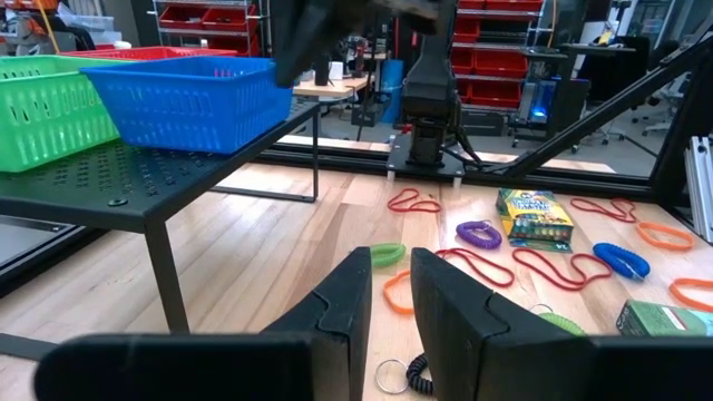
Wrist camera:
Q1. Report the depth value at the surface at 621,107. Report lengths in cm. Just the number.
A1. 50.5

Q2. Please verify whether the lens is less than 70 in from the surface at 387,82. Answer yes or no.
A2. no

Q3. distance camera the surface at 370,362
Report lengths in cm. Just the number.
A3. 27.1

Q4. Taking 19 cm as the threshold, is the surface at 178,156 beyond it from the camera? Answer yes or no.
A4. yes

